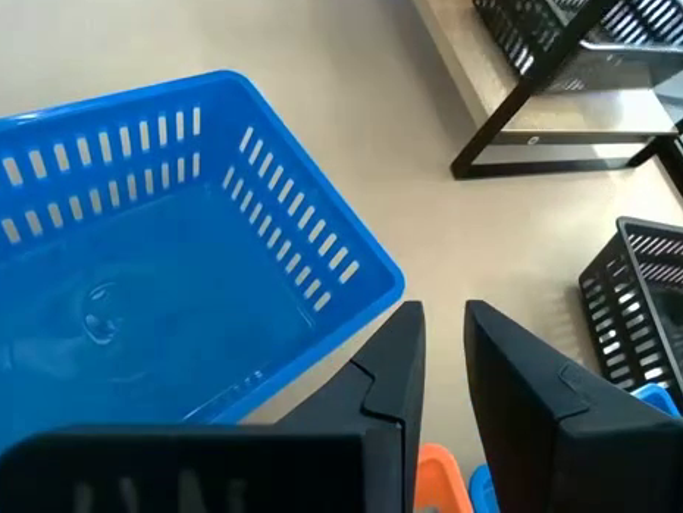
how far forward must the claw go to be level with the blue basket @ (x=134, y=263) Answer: 82mm
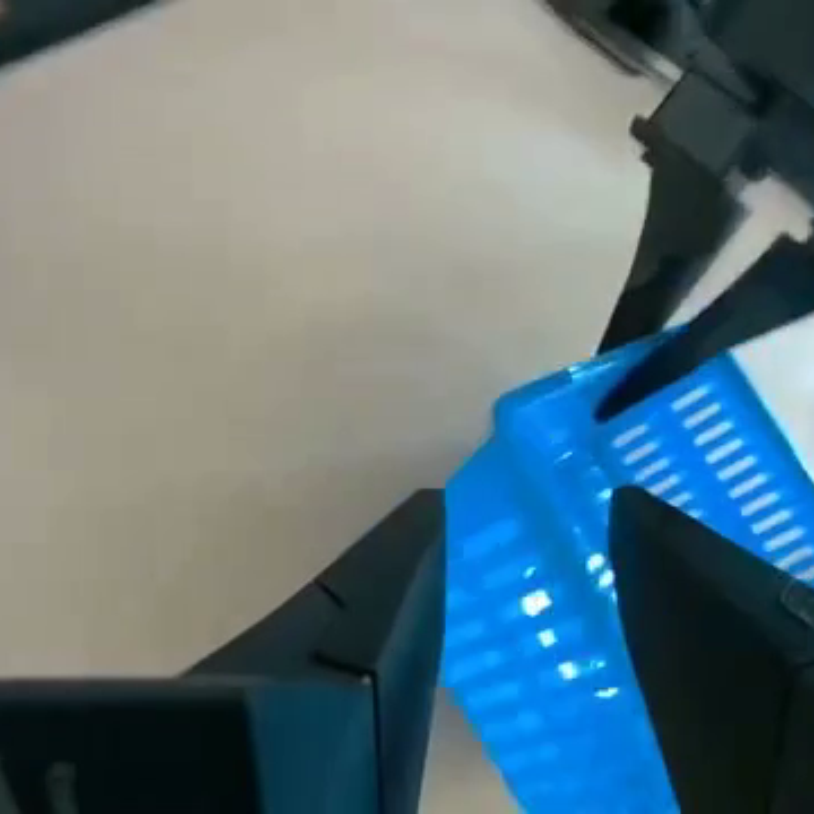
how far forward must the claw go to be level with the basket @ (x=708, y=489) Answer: 76mm
